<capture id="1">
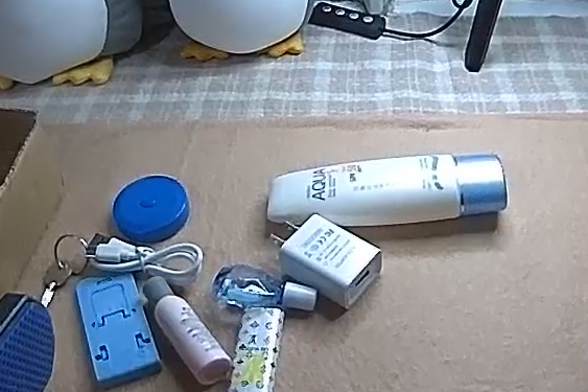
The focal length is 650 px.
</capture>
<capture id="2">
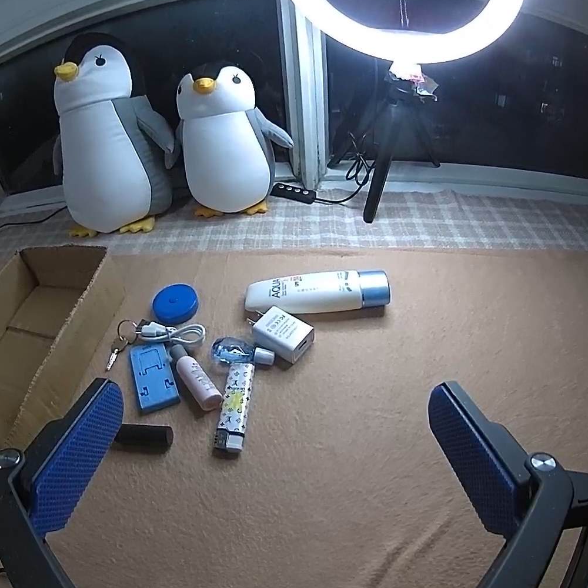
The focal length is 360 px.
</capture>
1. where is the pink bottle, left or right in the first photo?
left
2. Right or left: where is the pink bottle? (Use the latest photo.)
left
